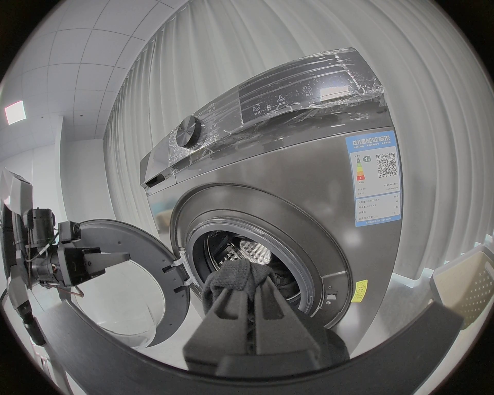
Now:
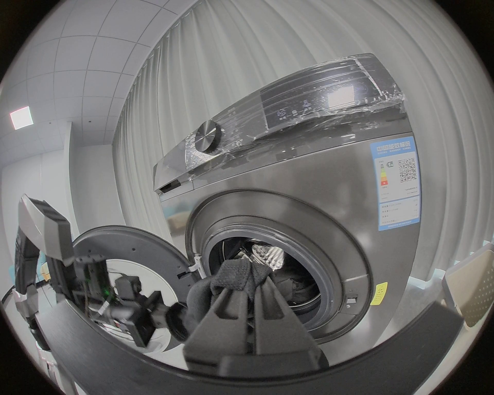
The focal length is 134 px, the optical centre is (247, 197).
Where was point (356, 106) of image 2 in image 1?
[331, 99]
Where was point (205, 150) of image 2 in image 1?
[185, 145]
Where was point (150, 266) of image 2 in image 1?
[135, 260]
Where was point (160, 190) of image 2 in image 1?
[146, 184]
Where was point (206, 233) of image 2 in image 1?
[189, 227]
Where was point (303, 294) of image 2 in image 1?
[288, 289]
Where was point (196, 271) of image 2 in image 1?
[181, 265]
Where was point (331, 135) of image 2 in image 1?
[304, 129]
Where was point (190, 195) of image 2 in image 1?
[173, 189]
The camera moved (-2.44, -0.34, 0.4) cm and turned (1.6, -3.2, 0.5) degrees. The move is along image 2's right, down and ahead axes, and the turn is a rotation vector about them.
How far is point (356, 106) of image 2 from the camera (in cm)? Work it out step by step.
In image 1: (331, 99)
Lens distortion: too large to triangulate
Depth by eye: about 10.5 cm
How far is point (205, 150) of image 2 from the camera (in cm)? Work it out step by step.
In image 1: (185, 145)
Lens distortion: too large to triangulate
Depth by eye: about 21.4 cm
